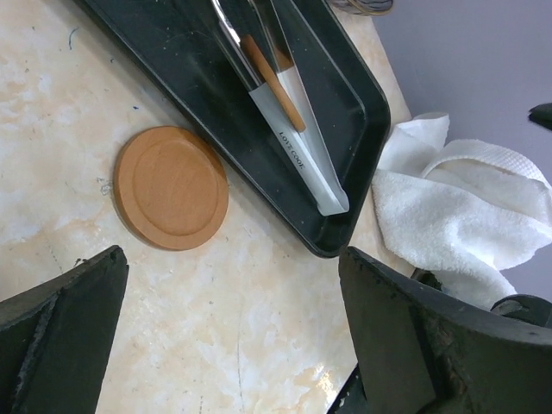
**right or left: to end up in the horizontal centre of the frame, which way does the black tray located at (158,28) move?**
right

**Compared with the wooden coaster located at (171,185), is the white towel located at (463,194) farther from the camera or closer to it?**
farther

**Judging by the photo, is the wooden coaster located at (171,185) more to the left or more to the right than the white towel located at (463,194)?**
left

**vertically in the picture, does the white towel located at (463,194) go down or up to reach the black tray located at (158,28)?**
up

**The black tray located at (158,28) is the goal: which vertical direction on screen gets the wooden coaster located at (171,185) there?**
up

